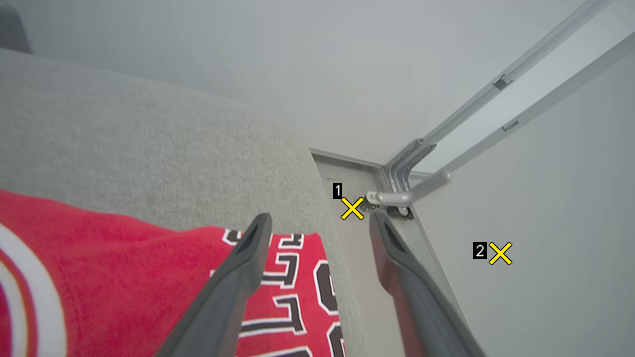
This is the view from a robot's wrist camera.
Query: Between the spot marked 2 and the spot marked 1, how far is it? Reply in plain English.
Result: Around 43.4 centimetres.
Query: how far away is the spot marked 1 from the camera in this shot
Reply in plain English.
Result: 84.3 centimetres, roughly.
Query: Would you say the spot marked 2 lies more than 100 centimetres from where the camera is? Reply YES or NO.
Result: NO.
